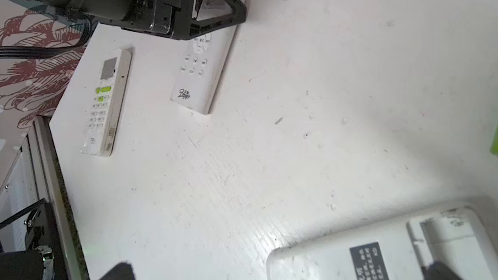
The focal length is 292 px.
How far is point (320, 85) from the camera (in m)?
0.222
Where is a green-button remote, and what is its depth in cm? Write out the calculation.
Pixel: (104, 101)
Endpoints: (95, 155), (118, 49)
Size in pixels = sqrt((118 - 95)^2 + (155 - 49)^2) = 108 px
Actual size ≈ 13.6 cm
Depth = focal length * actual size / size in pixels = 292 * 13.6 / 108 = 36.8 cm
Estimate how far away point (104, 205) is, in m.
0.361
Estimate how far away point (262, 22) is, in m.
0.273
